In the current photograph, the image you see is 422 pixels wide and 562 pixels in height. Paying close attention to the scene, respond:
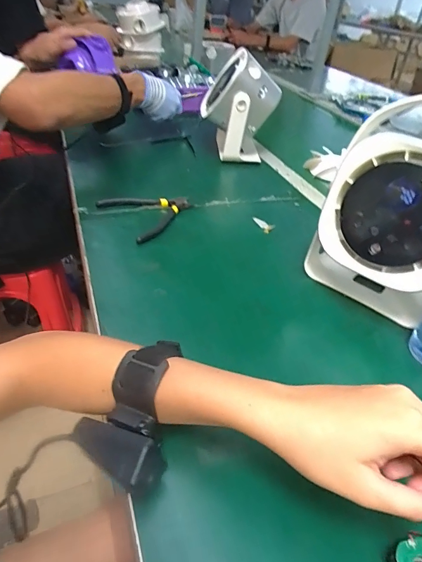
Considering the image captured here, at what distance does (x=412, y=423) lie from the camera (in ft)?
0.663

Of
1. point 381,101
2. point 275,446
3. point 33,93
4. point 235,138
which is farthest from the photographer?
point 381,101

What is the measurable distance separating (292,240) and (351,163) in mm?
196

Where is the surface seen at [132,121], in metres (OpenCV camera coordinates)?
(-0.210, -0.429, 0.994)

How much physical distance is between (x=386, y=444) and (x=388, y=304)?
281 millimetres

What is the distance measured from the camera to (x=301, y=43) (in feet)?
7.047

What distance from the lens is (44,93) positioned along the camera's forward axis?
57.3cm

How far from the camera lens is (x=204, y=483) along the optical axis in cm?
27.9

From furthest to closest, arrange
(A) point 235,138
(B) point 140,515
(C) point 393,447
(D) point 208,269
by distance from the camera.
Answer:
(A) point 235,138 → (D) point 208,269 → (B) point 140,515 → (C) point 393,447

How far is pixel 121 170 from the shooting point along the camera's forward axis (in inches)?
31.98

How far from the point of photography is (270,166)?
785mm

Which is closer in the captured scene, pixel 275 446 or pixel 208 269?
pixel 275 446

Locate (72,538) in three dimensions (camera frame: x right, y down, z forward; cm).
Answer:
(-17.5, 32.6, 46.8)

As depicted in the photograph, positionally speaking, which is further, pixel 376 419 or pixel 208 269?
pixel 208 269

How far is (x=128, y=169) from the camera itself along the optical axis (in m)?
0.827

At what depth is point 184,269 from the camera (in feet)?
1.609

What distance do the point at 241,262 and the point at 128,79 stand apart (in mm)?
447

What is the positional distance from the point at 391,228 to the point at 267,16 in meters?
2.392

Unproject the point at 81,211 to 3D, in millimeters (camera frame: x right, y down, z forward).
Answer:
(-193, -103, 553)

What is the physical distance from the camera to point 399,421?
0.668 feet

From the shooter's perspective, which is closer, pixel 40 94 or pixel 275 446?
pixel 275 446

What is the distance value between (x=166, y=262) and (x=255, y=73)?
43.5cm

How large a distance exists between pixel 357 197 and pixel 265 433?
0.276m
